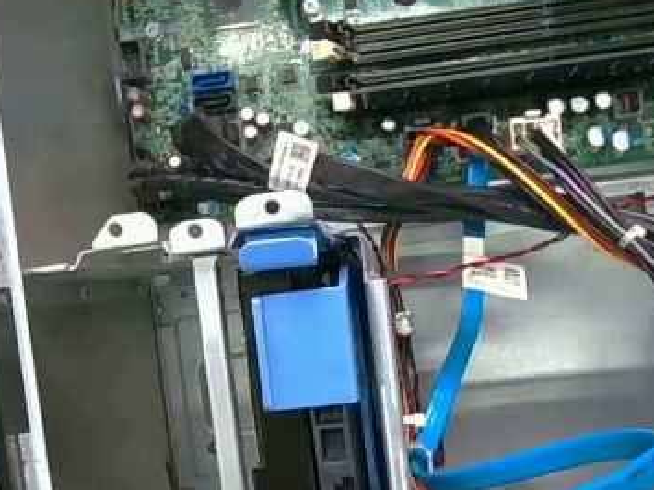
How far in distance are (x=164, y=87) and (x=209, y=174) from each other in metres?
0.07

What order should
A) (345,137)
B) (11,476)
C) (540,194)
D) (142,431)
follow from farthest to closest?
(345,137) → (142,431) → (540,194) → (11,476)

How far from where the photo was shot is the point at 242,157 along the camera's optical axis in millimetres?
248

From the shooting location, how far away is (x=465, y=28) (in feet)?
0.98

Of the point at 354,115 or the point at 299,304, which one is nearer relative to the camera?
the point at 299,304

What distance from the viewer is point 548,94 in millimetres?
294

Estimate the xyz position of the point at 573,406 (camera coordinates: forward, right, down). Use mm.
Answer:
(310, 106, 69)

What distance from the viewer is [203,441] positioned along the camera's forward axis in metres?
0.32

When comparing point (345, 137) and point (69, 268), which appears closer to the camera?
point (69, 268)

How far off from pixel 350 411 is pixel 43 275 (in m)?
0.08

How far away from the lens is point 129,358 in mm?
281

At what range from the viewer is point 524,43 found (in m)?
0.29

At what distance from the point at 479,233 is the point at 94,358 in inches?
5.52

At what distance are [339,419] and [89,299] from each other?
0.12 metres

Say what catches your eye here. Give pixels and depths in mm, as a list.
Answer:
- metal drive cage (221, 413): 165 mm
- disk (301, 341): 162 mm

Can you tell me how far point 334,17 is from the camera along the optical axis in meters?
0.31

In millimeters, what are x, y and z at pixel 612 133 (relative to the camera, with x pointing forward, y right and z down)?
(293, 113, -44)

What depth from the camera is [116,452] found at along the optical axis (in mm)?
250
